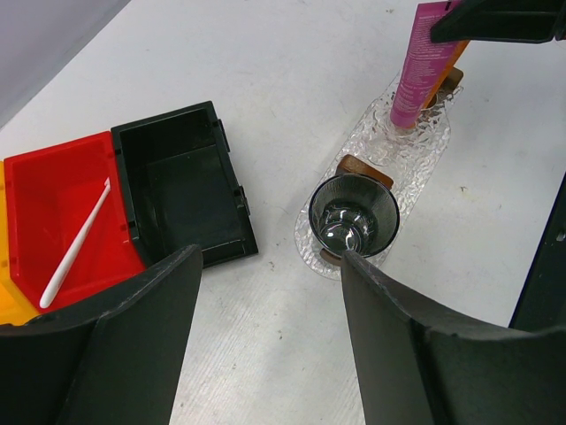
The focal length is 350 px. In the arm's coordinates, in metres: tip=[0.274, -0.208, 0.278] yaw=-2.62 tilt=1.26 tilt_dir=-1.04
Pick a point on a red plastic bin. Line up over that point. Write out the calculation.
Red plastic bin: pixel (54, 183)
Spot straight below the gripper: (284, 317)
Offset right in the image ~ -0.286 m
Offset up in the image ~ 0.151 m
Image right, in the arm's axes = (cos(yaw), sin(yaw)) = (cos(-2.62), sin(-2.62)) = (-0.867, -0.498)
Image up, in the arm's axes = (-sin(yaw), cos(yaw)) = (0.498, -0.867)
Move = offset right * image right + offset up * image up = -0.286 * (-0.867, -0.498) + 0.151 * (0.498, -0.867) = (0.323, 0.012) m
Goal = tip + move = (0.274, -0.208) + (0.323, 0.012) = (0.597, -0.196) m
Length of the move = sqrt(0.323**2 + 0.012**2) = 0.323 m
Lined up before the move (within 0.02 m)? 0.323 >= 0.02, so no
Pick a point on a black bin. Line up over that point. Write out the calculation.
Black bin: pixel (186, 199)
Spot straight below the gripper: (284, 317)
Offset right in the image ~ -0.127 m
Offset up in the image ~ 0.142 m
Image right, in the arm's axes = (cos(yaw), sin(yaw)) = (cos(-2.62), sin(-2.62)) = (-0.867, -0.498)
Image up, in the arm's axes = (-sin(yaw), cos(yaw)) = (0.498, -0.867)
Move = offset right * image right + offset up * image up = -0.127 * (-0.867, -0.498) + 0.142 * (0.498, -0.867) = (0.181, -0.060) m
Goal = tip + move = (0.274, -0.208) + (0.181, -0.060) = (0.455, -0.268) m
Length of the move = sqrt(0.181**2 + (-0.060)**2) = 0.191 m
Lined up before the move (within 0.02 m)? 0.191 >= 0.02, so no
